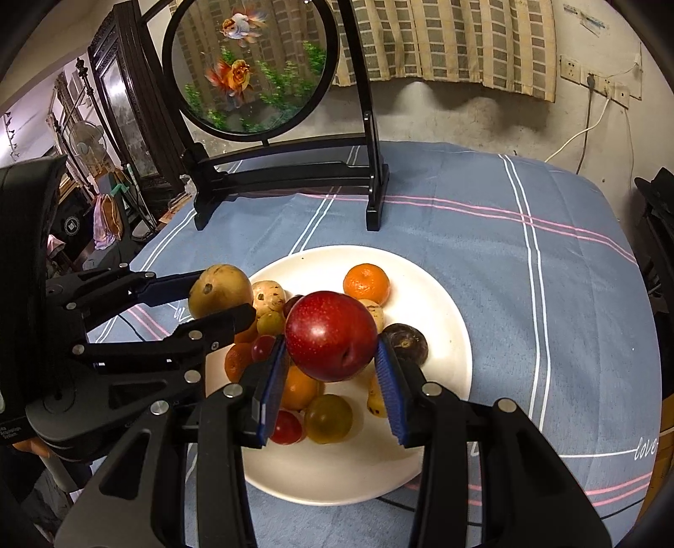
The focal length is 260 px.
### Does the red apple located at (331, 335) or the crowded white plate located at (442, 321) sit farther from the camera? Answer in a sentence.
That's the crowded white plate.

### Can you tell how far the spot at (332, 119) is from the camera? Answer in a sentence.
The spot at (332, 119) sits about 0.915 m away.

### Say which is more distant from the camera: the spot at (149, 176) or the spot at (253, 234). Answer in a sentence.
The spot at (149, 176) is further.

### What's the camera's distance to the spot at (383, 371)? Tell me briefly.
Roughly 0.098 m.

